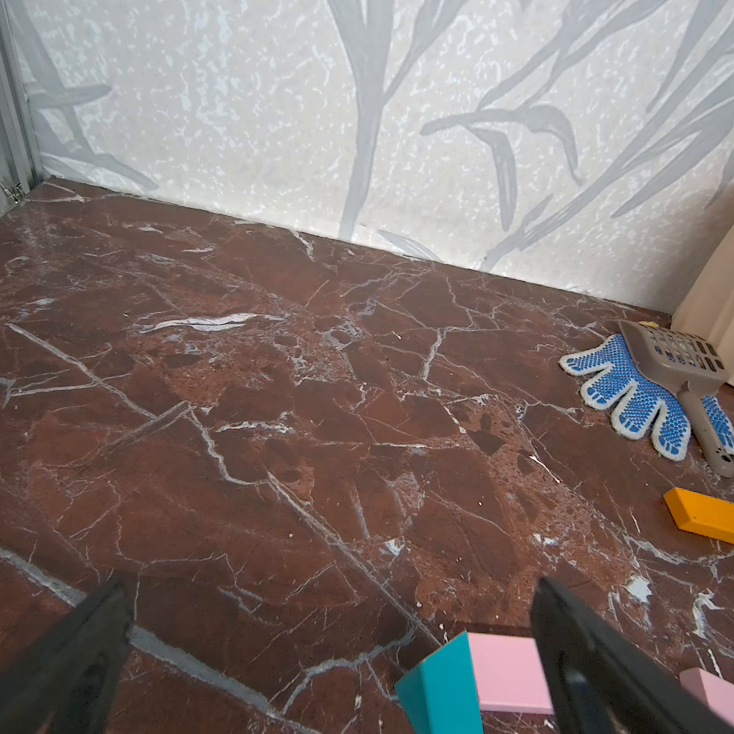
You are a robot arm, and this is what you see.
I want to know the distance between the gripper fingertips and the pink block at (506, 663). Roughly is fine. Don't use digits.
eighteen centimetres

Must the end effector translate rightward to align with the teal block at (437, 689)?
yes

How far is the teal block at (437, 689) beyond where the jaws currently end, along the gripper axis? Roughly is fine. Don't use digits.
four centimetres

